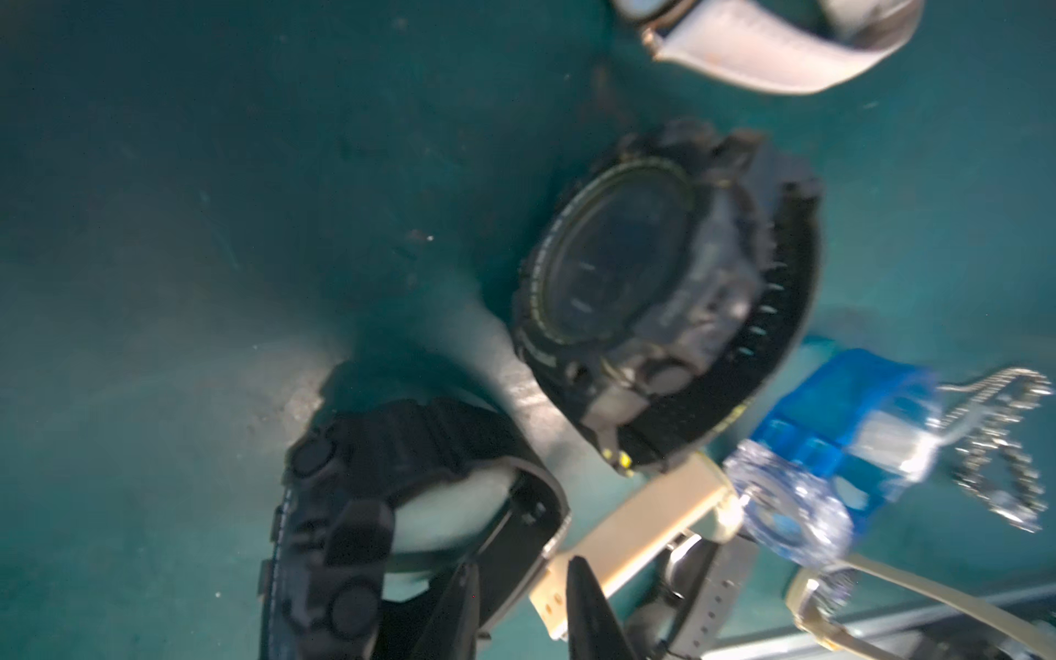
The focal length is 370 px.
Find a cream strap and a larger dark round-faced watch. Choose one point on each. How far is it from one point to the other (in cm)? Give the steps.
Cream strap: at (691, 493), depth ≈ 10.0 cm
Larger dark round-faced watch: at (665, 294), depth ≈ 5.7 cm
Difference in the image plane ≈ 5.0 cm
Depth difference = 10.0 - 5.7 = 4.3 cm
Total distance = √(difference in the image plane² + depth difference²) = √(5.0² + 4.3²) = 6.6 cm
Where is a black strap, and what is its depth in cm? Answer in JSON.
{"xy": [361, 463], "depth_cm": 7.8}
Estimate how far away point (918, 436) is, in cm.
13.2
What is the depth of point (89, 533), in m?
0.097
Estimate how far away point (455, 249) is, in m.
0.094
